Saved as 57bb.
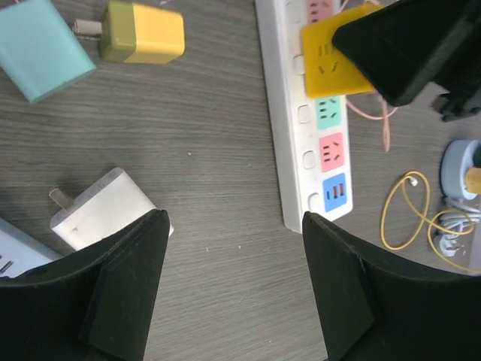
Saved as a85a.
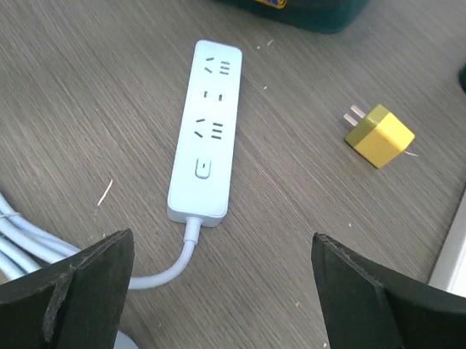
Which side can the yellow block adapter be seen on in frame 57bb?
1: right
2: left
2: left
